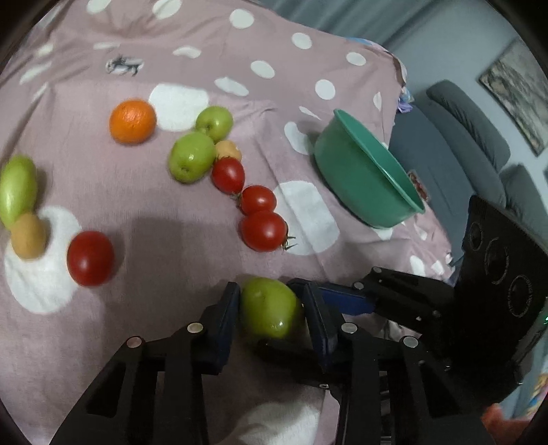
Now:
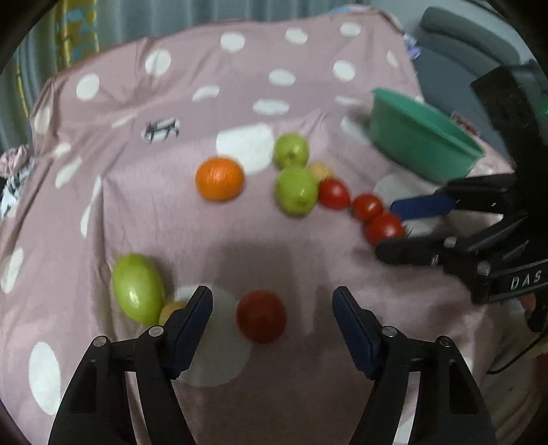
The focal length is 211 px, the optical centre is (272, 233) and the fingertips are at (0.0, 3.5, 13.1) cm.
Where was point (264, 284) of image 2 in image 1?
[112, 231]
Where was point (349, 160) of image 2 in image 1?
[267, 153]
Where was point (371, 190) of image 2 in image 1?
[273, 187]
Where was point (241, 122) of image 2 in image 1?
[188, 83]
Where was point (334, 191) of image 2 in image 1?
[229, 172]
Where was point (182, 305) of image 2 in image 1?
[39, 221]
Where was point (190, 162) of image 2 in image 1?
[120, 99]
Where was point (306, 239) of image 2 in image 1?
[175, 206]
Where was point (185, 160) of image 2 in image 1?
[118, 96]
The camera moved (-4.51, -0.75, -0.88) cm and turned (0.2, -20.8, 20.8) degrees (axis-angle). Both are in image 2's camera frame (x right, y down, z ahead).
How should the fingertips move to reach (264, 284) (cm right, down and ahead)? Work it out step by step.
In image 1: (112, 231)
Lens distortion: too large to triangulate
Depth by eye ~ 14.1 cm
Right of the camera = (x - centre x) * depth / focal length = (264 - 272) * 14.1 / 211 = -0.5 cm
Down from the camera = (y - centre y) * depth / focal length = (284 - 233) * 14.1 / 211 = 3.4 cm
From the fingertips = (right, down, depth) - fingertips = (-0.5, 3.4, 14.1) - (0.0, 3.5, 13.1) = (-0.5, -0.1, 1.0) cm
Between the fingers? maybe
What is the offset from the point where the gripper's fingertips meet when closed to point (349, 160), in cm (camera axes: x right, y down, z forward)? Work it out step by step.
In image 1: (267, 153)
Lens distortion: too large to triangulate
Depth by eye ~ 20.9 cm
Right of the camera ~ 8.4 cm
Down from the camera ~ -8.0 cm
From the fingertips = (right, down, depth) - fingertips = (8.4, -8.0, 20.9) - (0.0, 3.5, 13.1) = (8.4, -11.5, 7.8) cm
Between the fingers? no
